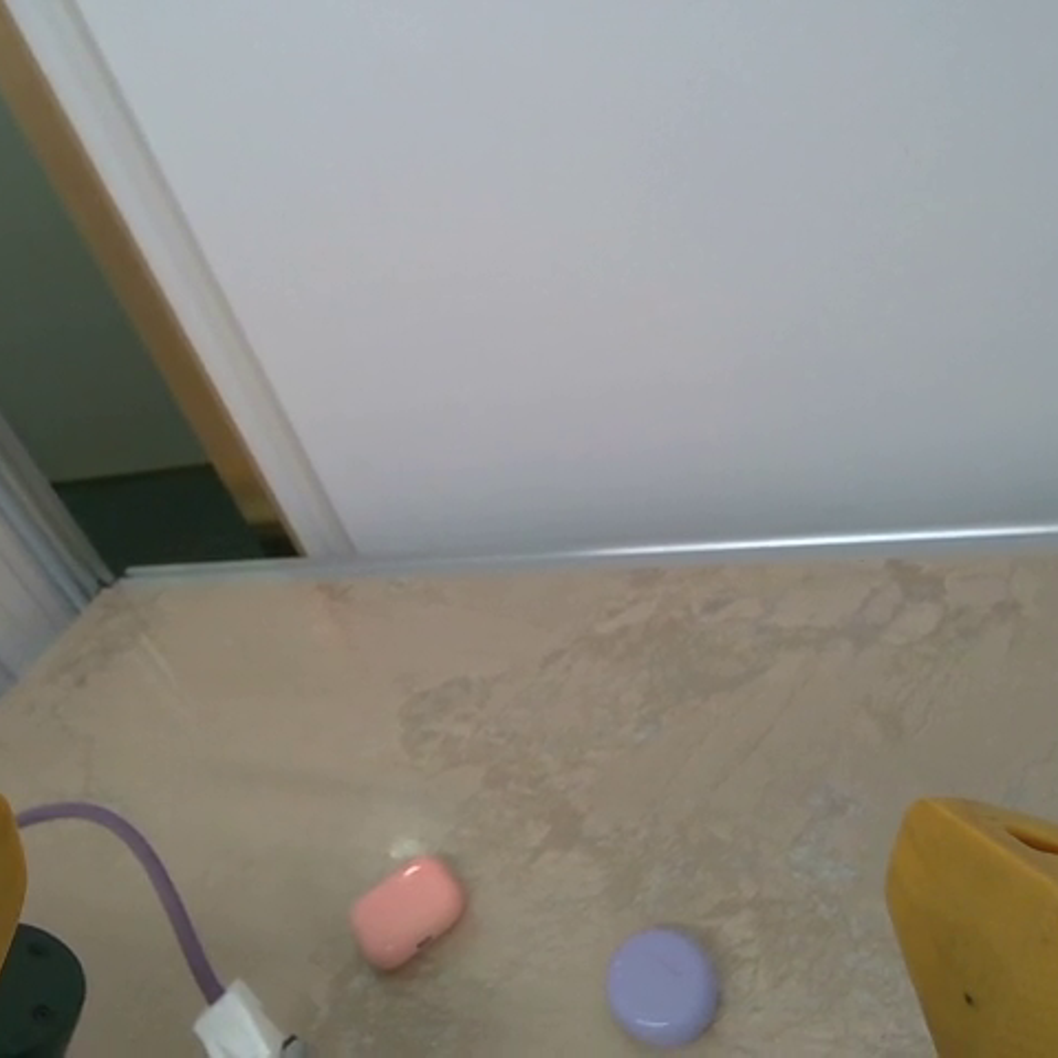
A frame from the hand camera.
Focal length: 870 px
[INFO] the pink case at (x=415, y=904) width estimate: 40 mm
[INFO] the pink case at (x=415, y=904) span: 60 mm
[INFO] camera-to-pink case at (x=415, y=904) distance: 460 mm
